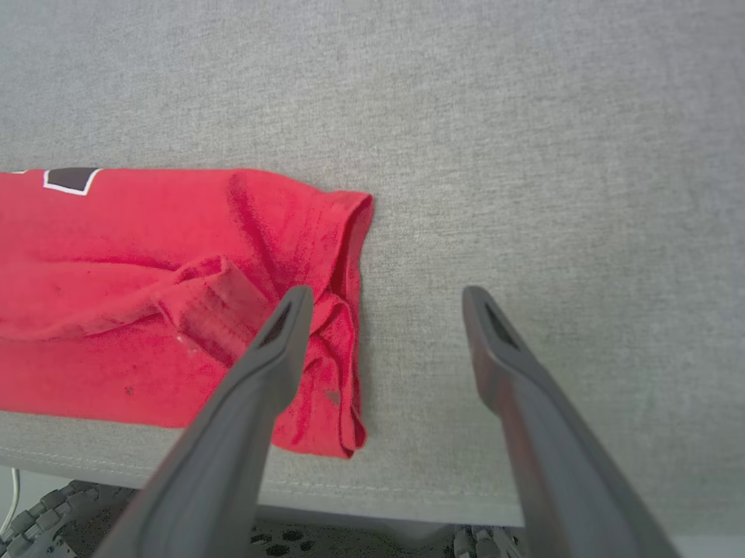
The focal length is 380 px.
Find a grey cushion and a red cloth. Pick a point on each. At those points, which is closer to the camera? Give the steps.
Grey cushion: pixel (610, 152), depth ≈ 15.3 cm
Red cloth: pixel (54, 264), depth ≈ 19.6 cm
Comparison: 15.3 < 19.6
Closer to the camera: grey cushion
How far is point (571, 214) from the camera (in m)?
0.154
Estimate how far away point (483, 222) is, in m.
0.161
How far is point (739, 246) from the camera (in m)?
0.139
